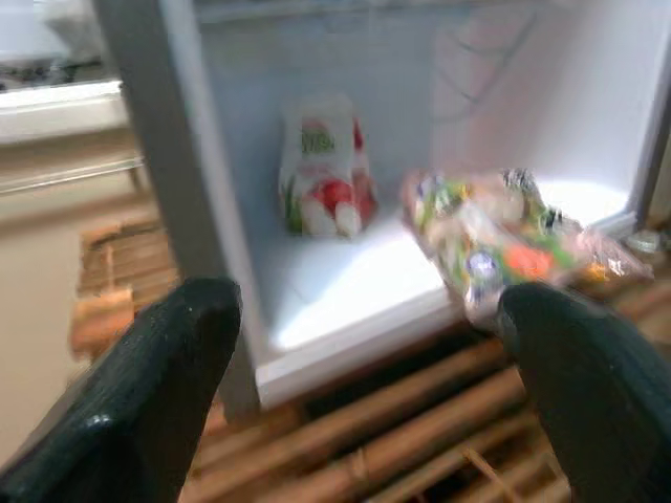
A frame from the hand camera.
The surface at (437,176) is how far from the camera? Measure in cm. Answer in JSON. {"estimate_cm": 37}
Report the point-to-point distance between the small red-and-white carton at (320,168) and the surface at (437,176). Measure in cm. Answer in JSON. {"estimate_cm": 10}
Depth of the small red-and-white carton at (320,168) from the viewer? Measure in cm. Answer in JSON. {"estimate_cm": 36}
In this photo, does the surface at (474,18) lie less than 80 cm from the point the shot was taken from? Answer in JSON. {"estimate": true}
